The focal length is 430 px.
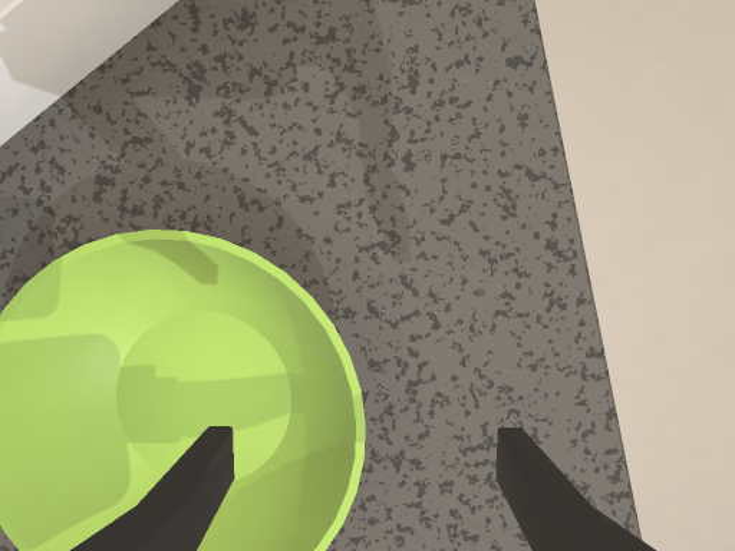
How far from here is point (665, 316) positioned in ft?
3.416

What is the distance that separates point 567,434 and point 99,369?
185 millimetres

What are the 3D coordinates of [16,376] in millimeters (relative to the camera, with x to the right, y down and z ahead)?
(-121, 35, 150)

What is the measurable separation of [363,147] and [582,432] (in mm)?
142

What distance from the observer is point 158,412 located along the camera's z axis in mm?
172

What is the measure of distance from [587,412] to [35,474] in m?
0.206

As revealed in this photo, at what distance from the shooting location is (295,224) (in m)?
0.171

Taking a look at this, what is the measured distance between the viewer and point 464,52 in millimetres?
165

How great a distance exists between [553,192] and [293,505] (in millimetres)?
152

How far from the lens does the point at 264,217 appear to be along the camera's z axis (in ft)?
0.561

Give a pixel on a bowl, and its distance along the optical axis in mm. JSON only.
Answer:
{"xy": [165, 373], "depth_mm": 171}

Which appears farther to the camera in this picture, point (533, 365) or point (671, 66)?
point (671, 66)

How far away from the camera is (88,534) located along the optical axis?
15.6 cm

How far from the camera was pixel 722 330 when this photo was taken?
1.039m

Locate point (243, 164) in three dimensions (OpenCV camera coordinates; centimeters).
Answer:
(-4.9, -4.4, 17.0)

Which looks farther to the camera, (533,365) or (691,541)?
(691,541)

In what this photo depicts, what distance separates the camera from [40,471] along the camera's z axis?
15.5cm

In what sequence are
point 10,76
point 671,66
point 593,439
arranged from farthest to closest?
point 671,66 > point 593,439 > point 10,76
